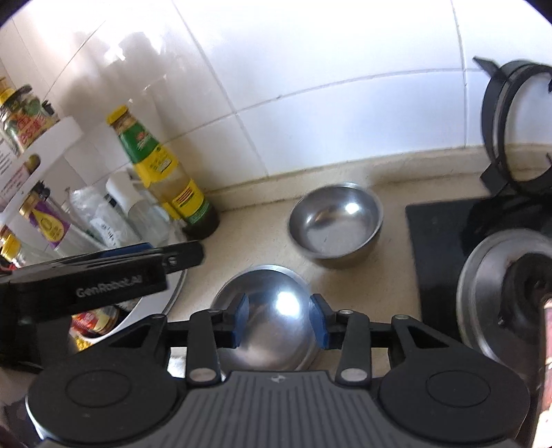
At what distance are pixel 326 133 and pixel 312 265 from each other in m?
0.19

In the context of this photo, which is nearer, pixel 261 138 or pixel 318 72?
pixel 318 72

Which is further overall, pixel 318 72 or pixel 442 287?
pixel 318 72

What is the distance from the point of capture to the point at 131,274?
0.12m

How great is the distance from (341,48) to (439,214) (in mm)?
245

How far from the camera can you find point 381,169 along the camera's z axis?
0.35 metres

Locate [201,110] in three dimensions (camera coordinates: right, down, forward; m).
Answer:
(-0.112, -0.190, 0.340)

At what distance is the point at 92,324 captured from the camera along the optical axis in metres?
0.30

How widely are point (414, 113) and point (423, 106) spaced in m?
0.02

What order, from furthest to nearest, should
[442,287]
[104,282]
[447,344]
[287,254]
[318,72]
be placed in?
[287,254], [318,72], [442,287], [104,282], [447,344]

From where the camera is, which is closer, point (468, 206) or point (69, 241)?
point (69, 241)

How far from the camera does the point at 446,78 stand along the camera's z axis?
0.23 metres

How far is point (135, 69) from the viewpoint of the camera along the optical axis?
283 millimetres

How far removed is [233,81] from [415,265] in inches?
12.94

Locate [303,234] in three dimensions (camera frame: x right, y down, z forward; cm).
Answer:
(3.3, -0.3, 31.6)

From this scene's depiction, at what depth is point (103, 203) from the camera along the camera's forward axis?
30.3cm

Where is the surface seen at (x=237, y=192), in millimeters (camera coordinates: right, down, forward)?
(-69, -80, 442)

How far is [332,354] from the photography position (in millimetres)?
244

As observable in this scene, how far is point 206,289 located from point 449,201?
14.84 inches

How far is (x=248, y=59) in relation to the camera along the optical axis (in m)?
0.27

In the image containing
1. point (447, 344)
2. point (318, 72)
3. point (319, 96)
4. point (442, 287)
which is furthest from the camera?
point (319, 96)

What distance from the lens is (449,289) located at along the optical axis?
229mm

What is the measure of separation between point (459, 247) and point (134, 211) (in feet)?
1.66
